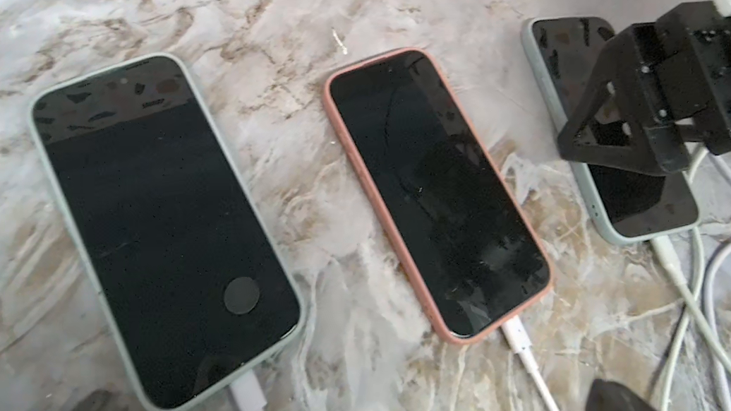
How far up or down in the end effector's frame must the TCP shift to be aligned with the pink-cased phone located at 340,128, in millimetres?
down 21 mm

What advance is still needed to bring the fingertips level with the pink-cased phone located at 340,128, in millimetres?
166 mm

